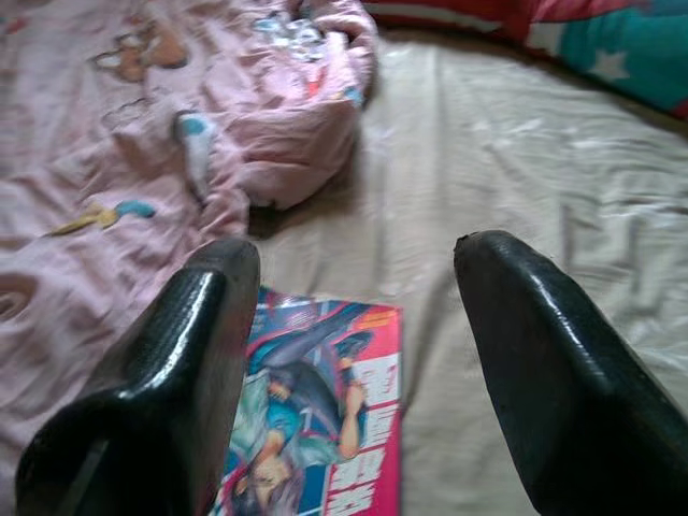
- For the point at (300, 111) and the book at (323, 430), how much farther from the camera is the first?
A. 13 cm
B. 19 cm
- B. 19 cm
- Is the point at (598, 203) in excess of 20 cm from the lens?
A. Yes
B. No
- A. Yes
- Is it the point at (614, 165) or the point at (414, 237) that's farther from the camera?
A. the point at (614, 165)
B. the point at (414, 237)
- A. the point at (614, 165)
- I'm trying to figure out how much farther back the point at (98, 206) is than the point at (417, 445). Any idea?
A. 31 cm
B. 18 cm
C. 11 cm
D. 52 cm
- C. 11 cm
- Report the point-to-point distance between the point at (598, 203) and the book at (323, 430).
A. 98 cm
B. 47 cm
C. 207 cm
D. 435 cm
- B. 47 cm
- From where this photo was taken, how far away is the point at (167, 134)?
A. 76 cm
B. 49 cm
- B. 49 cm
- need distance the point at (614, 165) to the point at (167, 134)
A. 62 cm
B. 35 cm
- A. 62 cm
